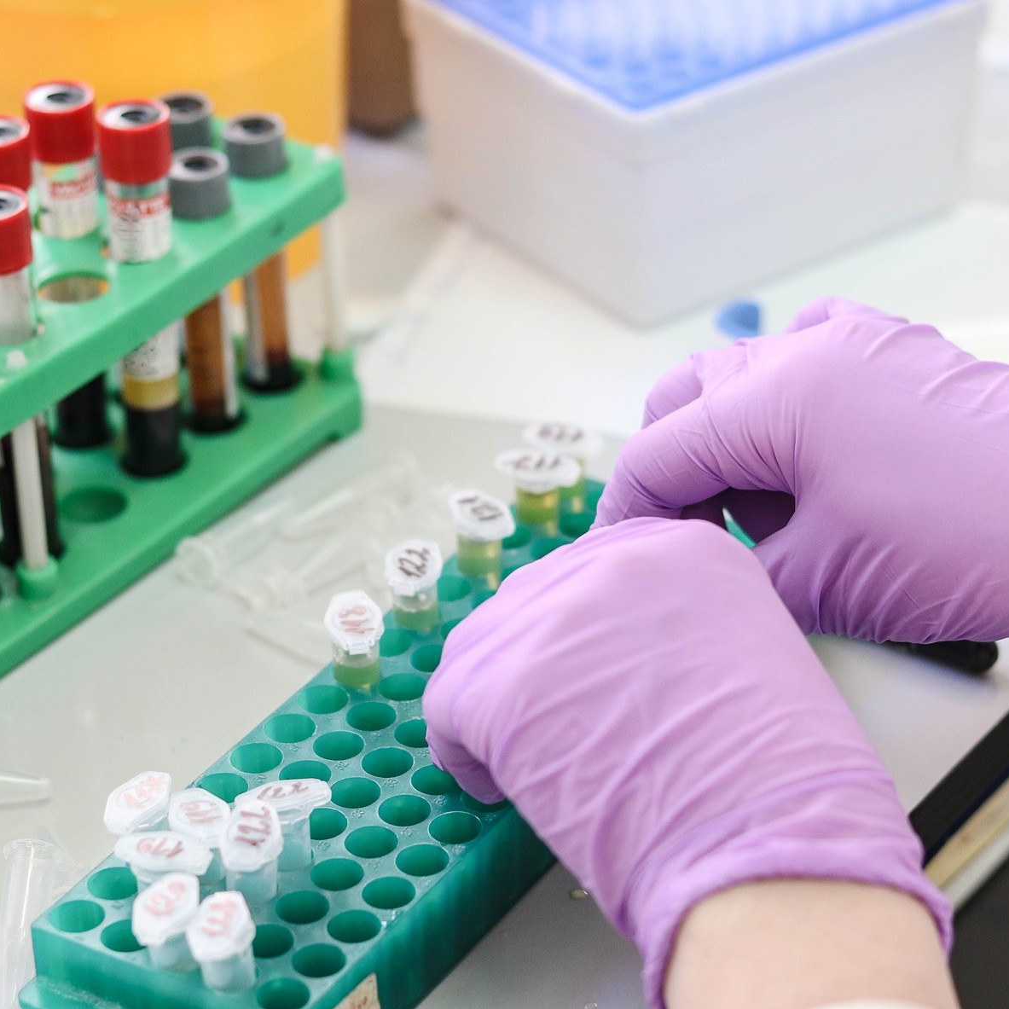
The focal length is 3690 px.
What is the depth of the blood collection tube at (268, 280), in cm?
98.3
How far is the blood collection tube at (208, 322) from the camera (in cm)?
96.4
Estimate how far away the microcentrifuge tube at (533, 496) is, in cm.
91.8
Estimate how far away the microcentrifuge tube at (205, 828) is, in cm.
81.6
